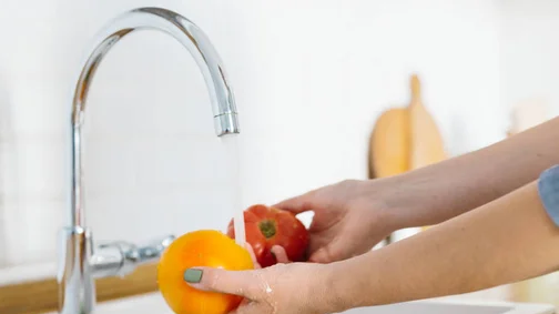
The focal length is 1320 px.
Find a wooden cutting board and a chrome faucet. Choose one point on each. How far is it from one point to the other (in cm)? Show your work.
Wooden cutting board: pixel (405, 138), depth ≈ 246.6 cm
Chrome faucet: pixel (75, 228), depth ≈ 159.0 cm
Difference across the image ≈ 54.2 cm
Depth difference = 246.6 − 159.0 = 87.6 cm
Total distance = √(difference across the image² + depth difference²) = √(54.2² + 87.6²) = 103.0 cm
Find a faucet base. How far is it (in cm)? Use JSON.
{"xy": [75, 277], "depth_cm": 159.8}
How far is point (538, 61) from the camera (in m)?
3.009
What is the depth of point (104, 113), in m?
1.772
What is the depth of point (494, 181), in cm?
157.0
